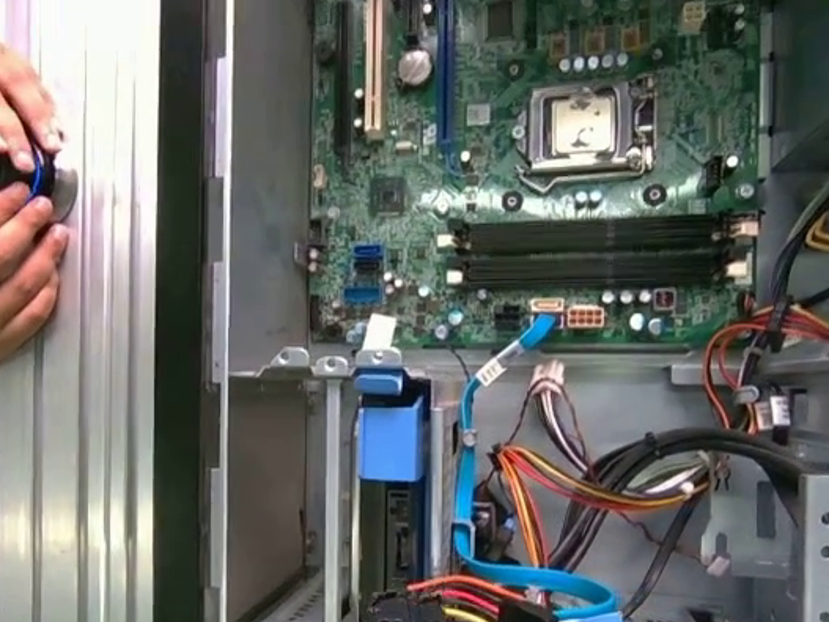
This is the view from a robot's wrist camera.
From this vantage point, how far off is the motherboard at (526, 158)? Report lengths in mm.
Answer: Approximately 350 mm.
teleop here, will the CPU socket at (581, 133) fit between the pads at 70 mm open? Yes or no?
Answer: Yes.
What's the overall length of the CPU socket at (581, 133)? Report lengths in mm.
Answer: Approximately 74 mm.
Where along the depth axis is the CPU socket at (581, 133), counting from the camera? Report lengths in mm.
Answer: Approximately 340 mm.
